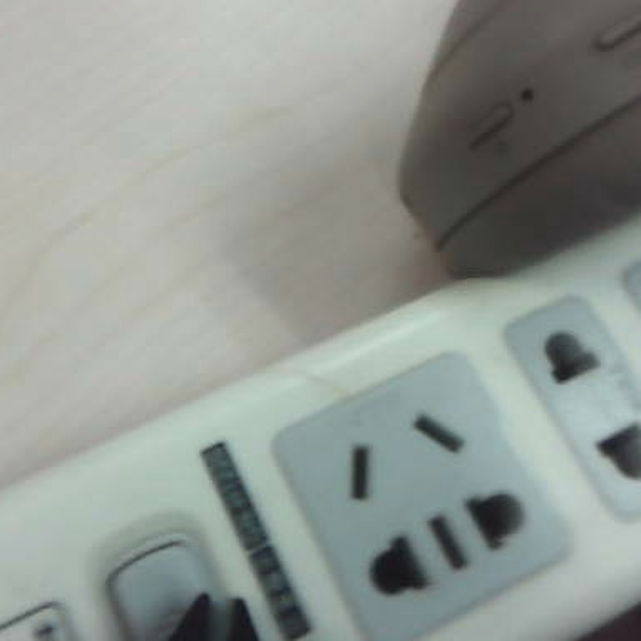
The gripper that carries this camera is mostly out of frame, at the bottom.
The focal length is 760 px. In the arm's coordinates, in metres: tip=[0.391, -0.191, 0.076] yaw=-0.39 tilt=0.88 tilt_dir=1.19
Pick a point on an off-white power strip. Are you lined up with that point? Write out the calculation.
Off-white power strip: at (449, 489)
Going straight down, the gripper lands at: (223, 612)
Error right in the picture ≈ 0.030 m
Error up in the picture ≈ 0.017 m
Picture right, in the arm's axes = (cos(yaw), sin(yaw)) = (cos(-0.39), sin(-0.39)) = (0.925, -0.380)
Picture up, in the arm's axes = (-sin(yaw), cos(yaw)) = (0.380, 0.925)
Move = error right × picture right + error up × picture up = 0.030 × (0.925, -0.380) + 0.017 × (0.380, 0.925) = (0.034, 0.004) m
New position = tip + move = (0.391, -0.191) + (0.034, 0.004) = (0.425, -0.187) m
Length of the move = √(0.034² + 0.004²) = 0.034 m
Lined up (within 0.02 m)? 0.034 ≥ 0.02, so no
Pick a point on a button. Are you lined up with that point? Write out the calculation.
Button: at (154, 589)
Going straight down, the gripper lands at: (223, 612)
Error right in the picture ≈ -0.010 m
Error up in the picture ≈ 0.003 m
Picture right, in the arm's axes = (cos(yaw), sin(yaw)) = (cos(-0.39), sin(-0.39)) = (0.925, -0.380)
Picture up, in the arm's axes = (-sin(yaw), cos(yaw)) = (0.380, 0.925)
Move = error right × picture right + error up × picture up = -0.010 × (0.925, -0.380) + 0.003 × (0.380, 0.925) = (-0.008, 0.007) m
New position = tip + move = (0.391, -0.191) + (-0.008, 0.007) = (0.383, -0.184) m
Length of the move = √((-0.008)² + 0.007²) = 0.011 m
Lined up (within 0.02 m)? 0.011 < 0.02, so yes
